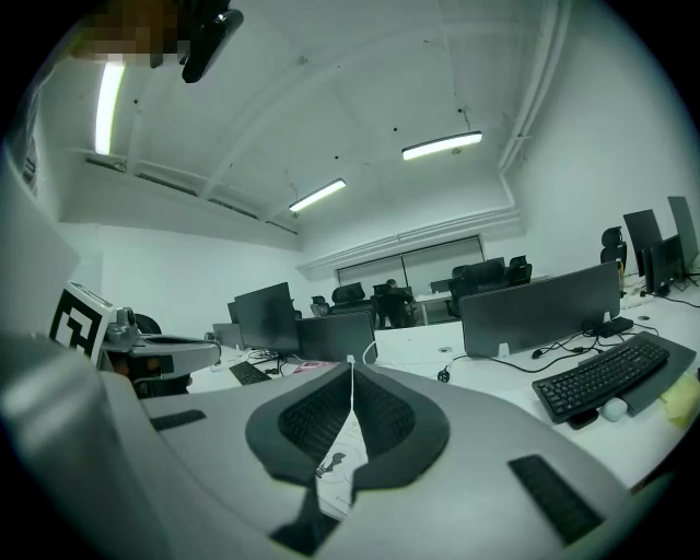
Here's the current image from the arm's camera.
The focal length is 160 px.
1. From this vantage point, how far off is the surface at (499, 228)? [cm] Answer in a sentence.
The surface at (499, 228) sits 270.0 centimeters from the camera.
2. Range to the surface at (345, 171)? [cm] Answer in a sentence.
Seen from the camera, the surface at (345, 171) lies at a depth of 282.3 centimeters.
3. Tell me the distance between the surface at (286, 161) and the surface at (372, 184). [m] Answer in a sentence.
Measured point to point, the surface at (286, 161) and the surface at (372, 184) are 1.825 meters apart.
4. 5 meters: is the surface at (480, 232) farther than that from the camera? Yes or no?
no
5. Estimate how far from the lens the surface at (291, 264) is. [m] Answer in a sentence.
From the viewpoint of this photo, the surface at (291, 264) is 4.161 meters away.
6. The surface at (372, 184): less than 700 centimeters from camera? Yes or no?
yes
